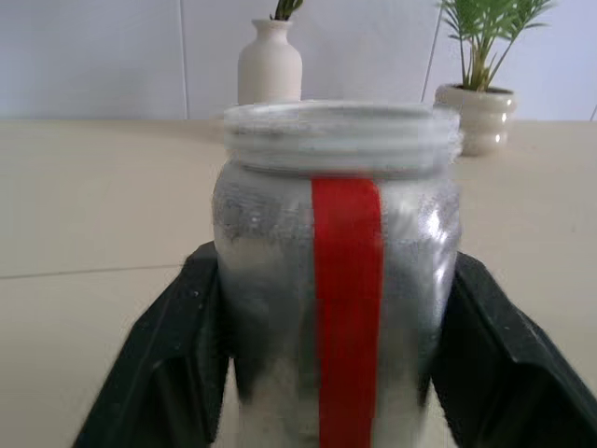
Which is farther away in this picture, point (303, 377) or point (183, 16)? point (183, 16)
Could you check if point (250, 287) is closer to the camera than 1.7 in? no
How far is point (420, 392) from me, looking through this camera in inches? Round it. 3 in
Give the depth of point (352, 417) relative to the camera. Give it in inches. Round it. 3 in
